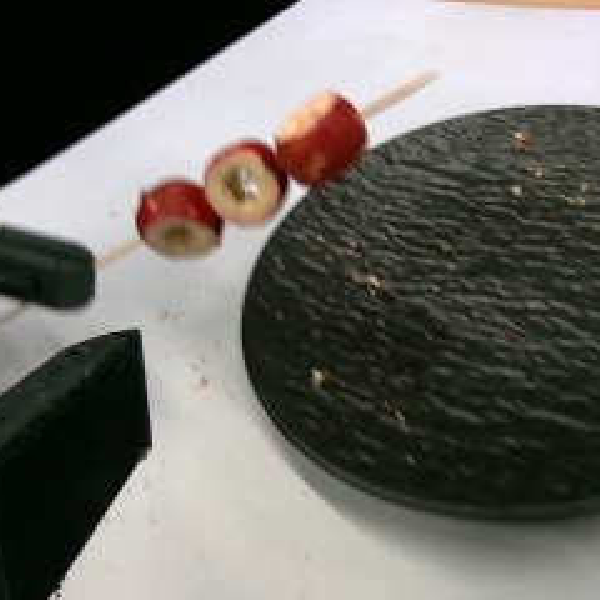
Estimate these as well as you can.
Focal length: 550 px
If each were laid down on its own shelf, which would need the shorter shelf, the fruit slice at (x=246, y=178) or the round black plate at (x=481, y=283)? the fruit slice
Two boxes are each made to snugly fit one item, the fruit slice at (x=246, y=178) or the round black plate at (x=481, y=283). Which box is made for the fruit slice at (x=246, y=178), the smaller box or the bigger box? the smaller box
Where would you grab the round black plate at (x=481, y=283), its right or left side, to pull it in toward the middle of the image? left
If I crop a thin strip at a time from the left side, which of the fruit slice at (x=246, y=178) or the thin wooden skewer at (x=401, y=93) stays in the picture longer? the thin wooden skewer
